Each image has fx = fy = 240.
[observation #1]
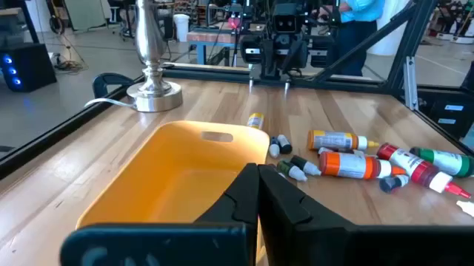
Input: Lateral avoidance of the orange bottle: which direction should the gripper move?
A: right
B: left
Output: B
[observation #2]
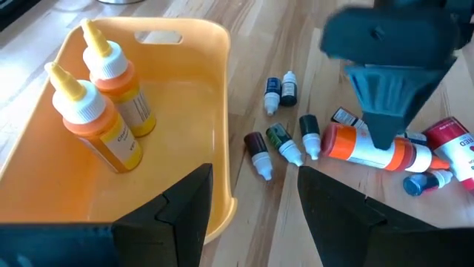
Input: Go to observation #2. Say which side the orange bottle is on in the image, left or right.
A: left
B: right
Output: A
